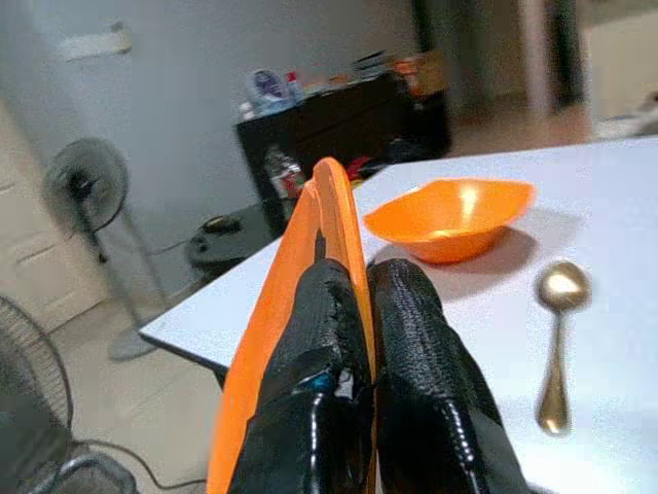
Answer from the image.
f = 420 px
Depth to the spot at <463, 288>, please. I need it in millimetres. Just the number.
400
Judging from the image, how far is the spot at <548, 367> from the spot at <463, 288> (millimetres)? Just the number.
129
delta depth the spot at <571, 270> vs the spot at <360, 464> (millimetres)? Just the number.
307
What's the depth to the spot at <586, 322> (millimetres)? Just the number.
304
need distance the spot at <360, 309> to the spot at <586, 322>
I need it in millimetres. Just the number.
295
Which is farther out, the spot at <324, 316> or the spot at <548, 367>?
spot at <548, 367>
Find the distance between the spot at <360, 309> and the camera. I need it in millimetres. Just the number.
77
